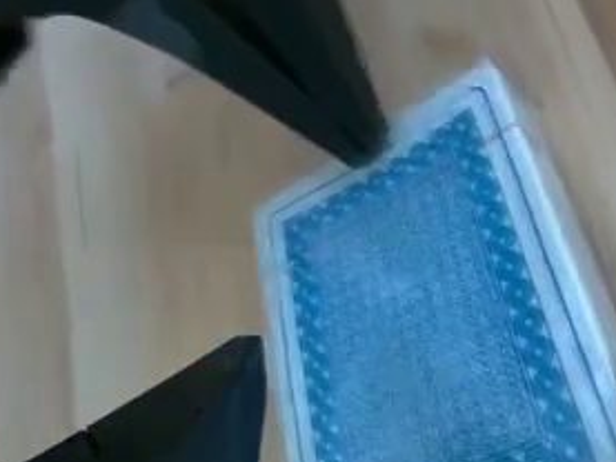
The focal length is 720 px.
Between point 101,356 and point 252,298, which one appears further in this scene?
point 101,356

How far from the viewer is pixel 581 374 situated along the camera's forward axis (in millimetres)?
114

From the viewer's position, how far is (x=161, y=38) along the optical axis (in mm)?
153

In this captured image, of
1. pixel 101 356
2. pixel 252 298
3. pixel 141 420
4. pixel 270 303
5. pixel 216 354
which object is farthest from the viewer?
pixel 101 356

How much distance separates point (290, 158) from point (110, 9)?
0.063 metres

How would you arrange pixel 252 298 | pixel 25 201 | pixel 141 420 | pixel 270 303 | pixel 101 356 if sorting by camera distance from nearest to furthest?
pixel 141 420 < pixel 270 303 < pixel 252 298 < pixel 101 356 < pixel 25 201

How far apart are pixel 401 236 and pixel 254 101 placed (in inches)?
1.72

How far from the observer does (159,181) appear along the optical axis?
0.225m

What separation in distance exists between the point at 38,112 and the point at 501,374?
0.204 m

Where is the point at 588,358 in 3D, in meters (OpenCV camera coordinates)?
(0.046, 0.021, 0.115)

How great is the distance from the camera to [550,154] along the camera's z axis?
153mm

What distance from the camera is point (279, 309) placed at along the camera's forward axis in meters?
0.161

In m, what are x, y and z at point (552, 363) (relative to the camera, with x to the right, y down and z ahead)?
(0.041, 0.022, 0.118)

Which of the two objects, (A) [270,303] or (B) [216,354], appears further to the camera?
(A) [270,303]

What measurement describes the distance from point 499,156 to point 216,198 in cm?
9.4

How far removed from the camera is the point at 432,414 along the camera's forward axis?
5.09 inches

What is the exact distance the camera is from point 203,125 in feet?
0.713

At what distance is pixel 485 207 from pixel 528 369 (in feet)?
0.109

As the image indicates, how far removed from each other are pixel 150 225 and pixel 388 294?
0.102m

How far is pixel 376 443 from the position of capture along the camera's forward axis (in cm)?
13.4

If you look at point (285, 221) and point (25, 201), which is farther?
point (25, 201)

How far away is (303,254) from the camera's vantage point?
161mm

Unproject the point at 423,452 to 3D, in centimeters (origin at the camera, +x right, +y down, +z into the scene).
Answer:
(2.1, 4.0, 12.8)
